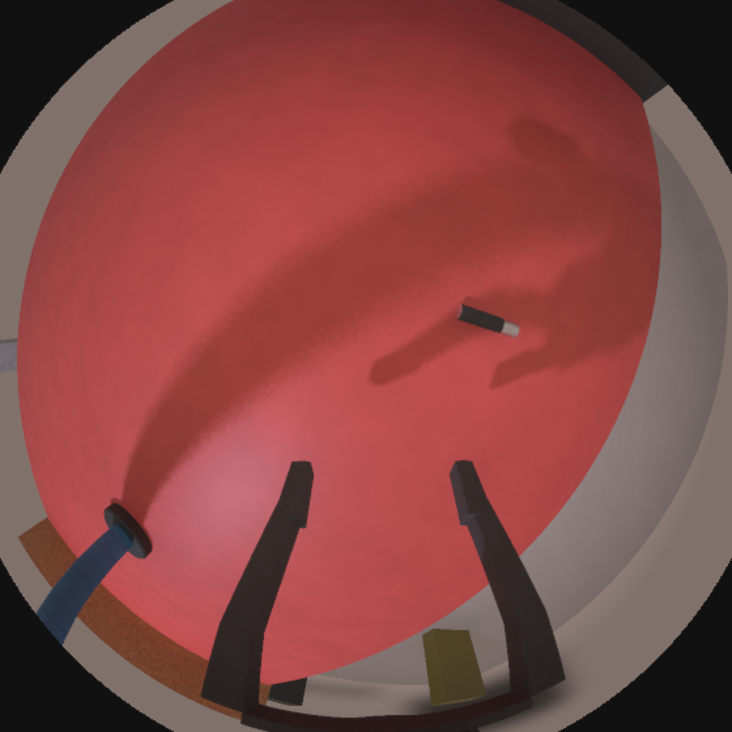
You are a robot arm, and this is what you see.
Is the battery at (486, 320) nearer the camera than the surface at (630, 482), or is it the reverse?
the battery at (486, 320)

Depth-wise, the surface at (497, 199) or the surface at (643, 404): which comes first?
the surface at (497, 199)

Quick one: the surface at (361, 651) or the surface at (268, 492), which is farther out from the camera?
the surface at (361, 651)

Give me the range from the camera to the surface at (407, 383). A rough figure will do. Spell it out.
seventeen centimetres

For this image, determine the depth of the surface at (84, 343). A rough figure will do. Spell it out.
seventeen centimetres

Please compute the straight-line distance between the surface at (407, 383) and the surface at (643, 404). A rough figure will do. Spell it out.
two hundred twenty-seven centimetres

